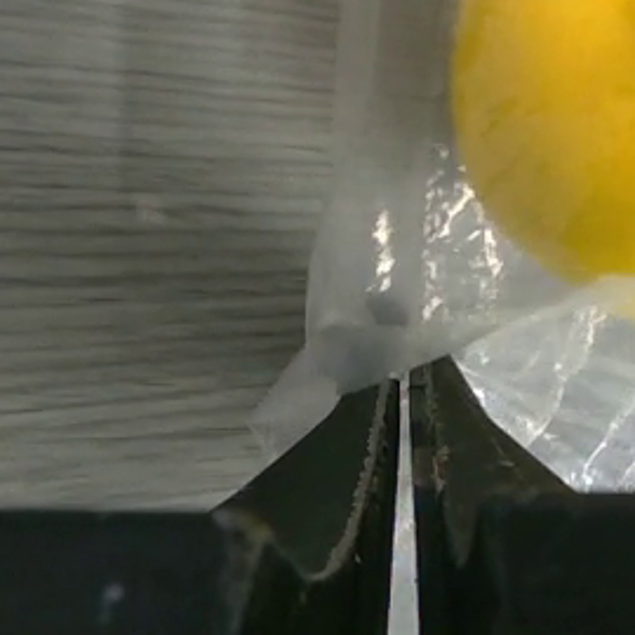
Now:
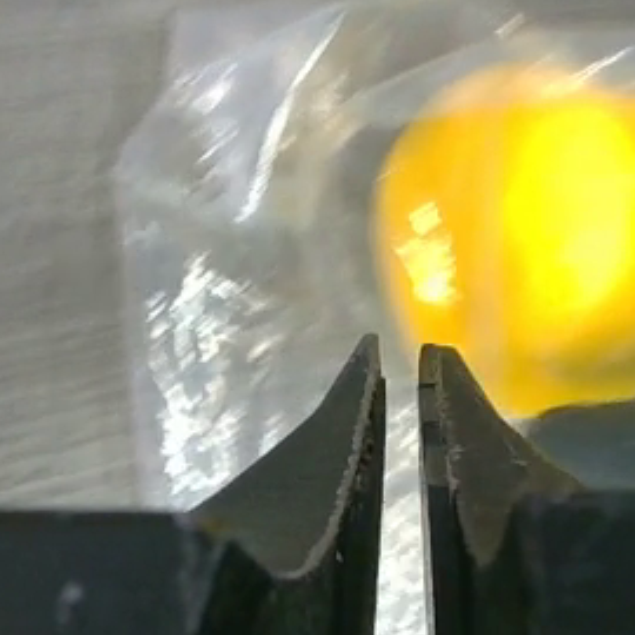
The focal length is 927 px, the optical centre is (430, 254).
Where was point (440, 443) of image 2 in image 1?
on the gripper
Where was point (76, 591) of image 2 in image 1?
on the gripper
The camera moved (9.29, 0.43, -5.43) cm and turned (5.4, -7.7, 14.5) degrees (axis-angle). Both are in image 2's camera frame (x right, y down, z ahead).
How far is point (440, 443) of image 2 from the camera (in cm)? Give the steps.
Match in image 1: it moves with the camera, so can't triangulate
Depth: about 10.1 cm
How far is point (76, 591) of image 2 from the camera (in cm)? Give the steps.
Match in image 1: it moves with the camera, so can't triangulate
Depth: about 3.2 cm
